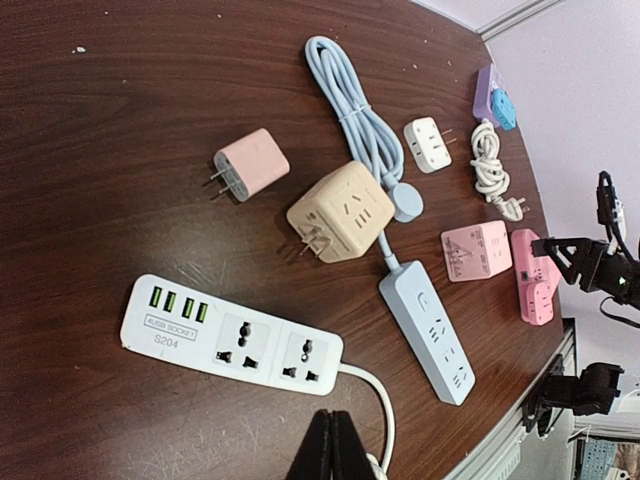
Where along the depth axis is pixel [452, 174], counting from the camera? It's roughly 16.7 inches from the lens.
Estimate how far pixel [105, 67] lies from pixel [393, 320] in the physical scene. I get 13.8 inches.
What is the distance between pixel [290, 397] and pixel [616, 322], measured point to point? ~29.1 inches
What's the distance to pixel [270, 208] from the camera position? Pixel [270, 208] sits about 10.7 inches away.
Pixel [290, 397] is how far from the camera? The camera is 10.1 inches from pixel [290, 397].
distance from camera to pixel [105, 67]? 8.0 inches, roughly.
How far is pixel [616, 322] from where the picture was taken? It's roughly 21.8 inches from the lens.
